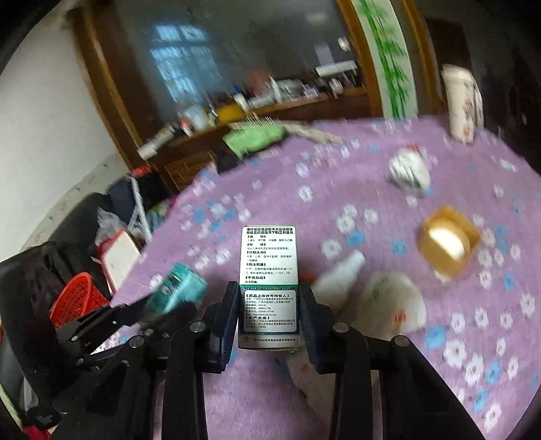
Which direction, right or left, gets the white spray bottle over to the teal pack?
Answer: Left
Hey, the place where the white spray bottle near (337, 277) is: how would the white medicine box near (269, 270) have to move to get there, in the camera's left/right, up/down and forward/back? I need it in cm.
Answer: 6.0 cm to the right, 1.6 cm down and 5.1 cm forward
